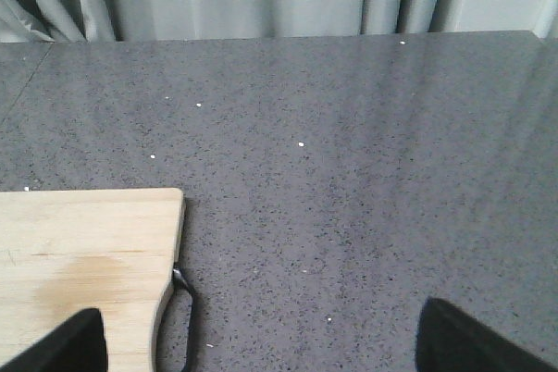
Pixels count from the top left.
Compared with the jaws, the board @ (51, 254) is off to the left.
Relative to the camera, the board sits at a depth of 35.2 centimetres.
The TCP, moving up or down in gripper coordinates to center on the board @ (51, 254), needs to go 8.3 centimetres down.
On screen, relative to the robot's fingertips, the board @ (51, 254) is higher.
